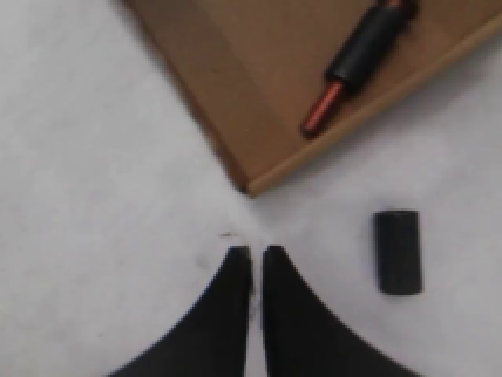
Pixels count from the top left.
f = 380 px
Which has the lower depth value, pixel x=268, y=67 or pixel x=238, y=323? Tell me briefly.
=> That's pixel x=238, y=323.
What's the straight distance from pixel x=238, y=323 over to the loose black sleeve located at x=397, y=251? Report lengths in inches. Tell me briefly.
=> That's roughly 4.3 inches.
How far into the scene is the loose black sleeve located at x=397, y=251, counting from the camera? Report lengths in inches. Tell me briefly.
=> About 6.5 inches.
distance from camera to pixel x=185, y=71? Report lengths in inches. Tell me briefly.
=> It's about 7.1 inches away.
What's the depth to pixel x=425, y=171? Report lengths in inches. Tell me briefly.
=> The camera is 7.0 inches from pixel x=425, y=171.
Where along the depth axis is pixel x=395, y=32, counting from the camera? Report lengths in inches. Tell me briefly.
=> About 6.5 inches.
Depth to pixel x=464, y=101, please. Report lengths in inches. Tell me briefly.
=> Around 7.0 inches.
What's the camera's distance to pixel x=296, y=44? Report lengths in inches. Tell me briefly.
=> Close to 7.0 inches.
